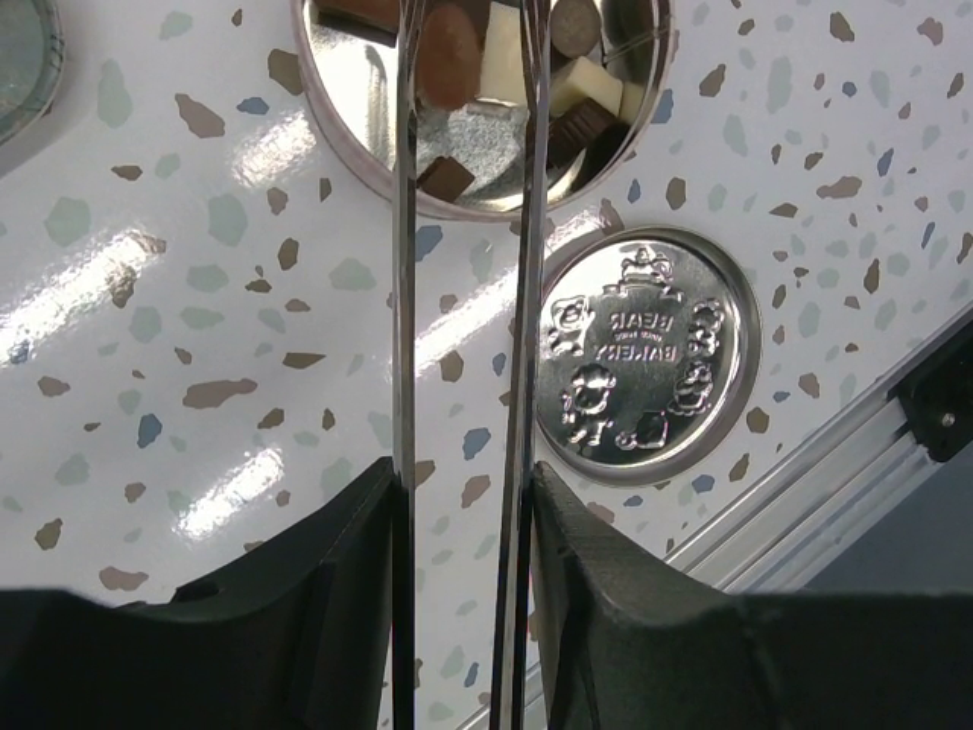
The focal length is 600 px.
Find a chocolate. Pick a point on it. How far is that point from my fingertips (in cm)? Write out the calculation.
Where the fingertips would meet: at (463, 468), depth ≈ 14.8 cm
Chocolate: at (444, 178), depth ≈ 24.0 cm
Forward = object depth − fingertip depth = 24.0 − 14.8 = 9.2 cm
Right of the fingertips ≈ -1.3 cm
Down from the fingertips ≈ -10.2 cm
Straight-line distance = √(forward² + right² + down²) = √(9.2² + (-1.3)² + (-10.2)²) = 13.8 cm
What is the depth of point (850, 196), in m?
0.336
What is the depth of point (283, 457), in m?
0.277
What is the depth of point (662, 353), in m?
0.321
